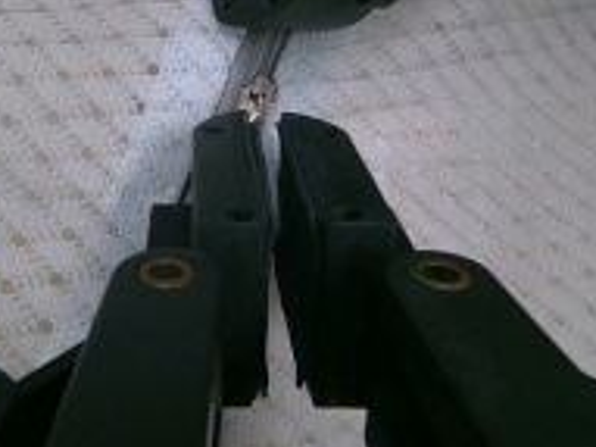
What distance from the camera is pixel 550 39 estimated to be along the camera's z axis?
13.8 cm

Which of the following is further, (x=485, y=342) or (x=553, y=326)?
(x=553, y=326)

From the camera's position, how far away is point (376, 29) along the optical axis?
4.93 inches

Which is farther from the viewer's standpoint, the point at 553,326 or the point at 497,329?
the point at 553,326

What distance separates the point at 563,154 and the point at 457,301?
0.086 meters

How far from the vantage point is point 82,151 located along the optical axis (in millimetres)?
104

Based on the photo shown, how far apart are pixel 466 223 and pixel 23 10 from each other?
85 mm

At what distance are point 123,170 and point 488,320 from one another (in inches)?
2.64

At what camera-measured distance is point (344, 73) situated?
0.122 metres

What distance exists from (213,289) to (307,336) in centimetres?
1.5

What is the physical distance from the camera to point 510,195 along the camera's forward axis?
0.129 metres

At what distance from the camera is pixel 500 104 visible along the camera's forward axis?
132mm

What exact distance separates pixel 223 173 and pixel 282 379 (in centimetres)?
4.2

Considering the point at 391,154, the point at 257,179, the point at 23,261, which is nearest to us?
the point at 257,179

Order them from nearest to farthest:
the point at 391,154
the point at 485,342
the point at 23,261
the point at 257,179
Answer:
the point at 485,342 → the point at 257,179 → the point at 23,261 → the point at 391,154

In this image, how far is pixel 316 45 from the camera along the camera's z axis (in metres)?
0.121

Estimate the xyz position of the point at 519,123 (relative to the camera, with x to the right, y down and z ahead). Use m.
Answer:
(0.041, -0.019, 0.132)

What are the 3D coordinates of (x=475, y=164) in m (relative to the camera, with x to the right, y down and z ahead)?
(0.032, -0.011, 0.128)

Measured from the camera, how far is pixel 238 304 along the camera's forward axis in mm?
67

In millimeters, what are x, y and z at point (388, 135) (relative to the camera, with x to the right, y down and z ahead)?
(16, -16, 123)

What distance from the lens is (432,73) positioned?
128mm

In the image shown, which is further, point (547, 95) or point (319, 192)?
point (547, 95)

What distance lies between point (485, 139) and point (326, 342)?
0.073 metres
